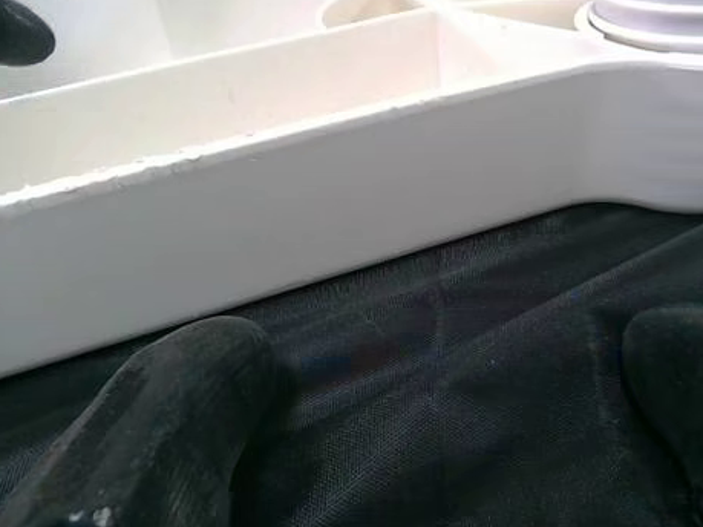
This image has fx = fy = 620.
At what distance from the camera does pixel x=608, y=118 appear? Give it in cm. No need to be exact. The camera is separated from pixel x=608, y=118 by 12 centimetres.
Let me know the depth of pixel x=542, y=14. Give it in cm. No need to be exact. Pixel x=542, y=14 appears at a camera distance of 15 centimetres.
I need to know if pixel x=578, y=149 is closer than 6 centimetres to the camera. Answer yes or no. No.
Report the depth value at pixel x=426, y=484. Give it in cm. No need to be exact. Pixel x=426, y=484 has a depth from the camera of 9 centimetres.
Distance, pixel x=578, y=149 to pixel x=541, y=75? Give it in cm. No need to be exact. The estimated distance from pixel x=541, y=75 to pixel x=578, y=149 is 2 centimetres.
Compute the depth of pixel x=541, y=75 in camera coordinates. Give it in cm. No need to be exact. Along the camera's viewing axis, pixel x=541, y=75 is 10 centimetres out.
